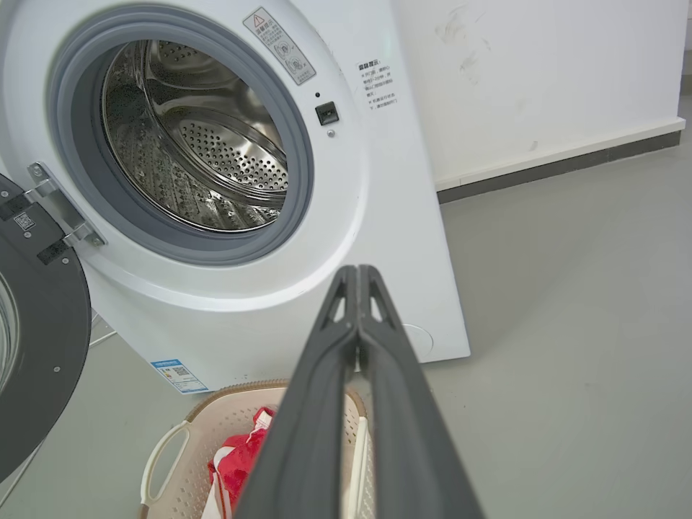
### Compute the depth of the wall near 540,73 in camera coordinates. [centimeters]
87.1

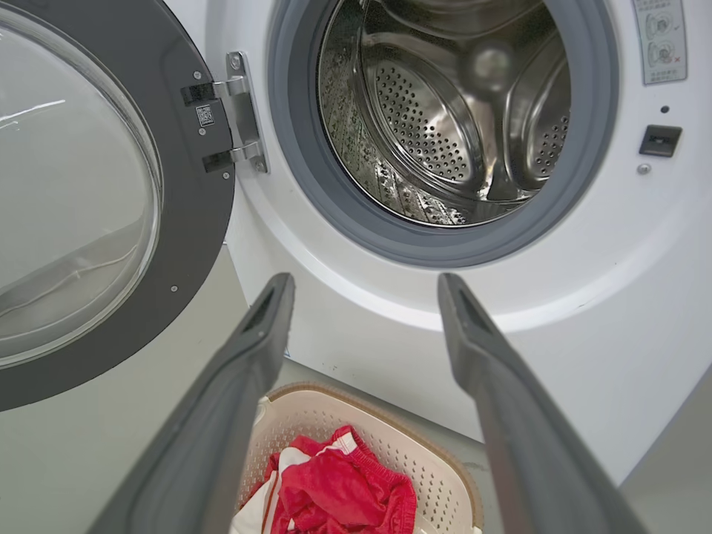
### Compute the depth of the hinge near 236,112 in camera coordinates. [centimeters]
43.0

